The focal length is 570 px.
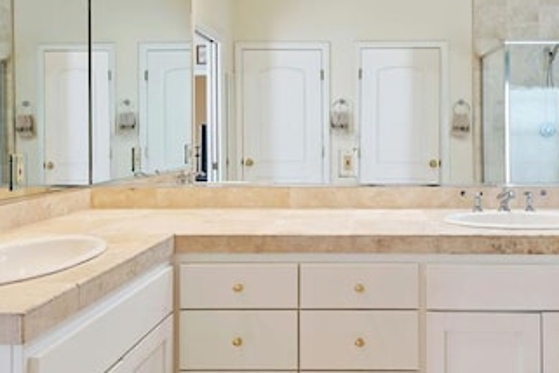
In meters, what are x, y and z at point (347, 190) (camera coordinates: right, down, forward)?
(0.30, 0.02, 2.48)

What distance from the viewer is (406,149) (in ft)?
7.89

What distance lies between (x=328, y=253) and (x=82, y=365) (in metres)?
0.83

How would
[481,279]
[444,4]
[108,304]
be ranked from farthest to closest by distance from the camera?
[444,4] → [481,279] → [108,304]

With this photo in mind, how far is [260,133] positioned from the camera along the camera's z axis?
2506 mm

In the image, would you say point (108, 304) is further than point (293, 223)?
No

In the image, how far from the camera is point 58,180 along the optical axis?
239 cm

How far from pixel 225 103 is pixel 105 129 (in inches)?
20.5

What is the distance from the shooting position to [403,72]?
237 centimetres

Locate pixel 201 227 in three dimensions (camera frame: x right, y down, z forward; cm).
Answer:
(-27, 14, 212)

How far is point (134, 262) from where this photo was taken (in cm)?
170

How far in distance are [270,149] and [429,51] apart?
80 cm

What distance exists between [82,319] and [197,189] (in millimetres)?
1231

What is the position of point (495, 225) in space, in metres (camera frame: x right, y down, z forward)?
(0.78, 0.14, 1.99)

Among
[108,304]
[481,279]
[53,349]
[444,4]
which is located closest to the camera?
[53,349]

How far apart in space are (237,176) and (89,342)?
1213mm

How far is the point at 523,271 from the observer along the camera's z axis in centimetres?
184

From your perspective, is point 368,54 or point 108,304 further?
point 368,54

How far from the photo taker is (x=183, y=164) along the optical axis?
8.65ft

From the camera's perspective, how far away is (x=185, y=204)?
8.70ft

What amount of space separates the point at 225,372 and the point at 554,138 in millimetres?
1598

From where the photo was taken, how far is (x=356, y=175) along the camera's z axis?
97.0 inches

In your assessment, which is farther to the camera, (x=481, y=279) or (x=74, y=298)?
(x=481, y=279)
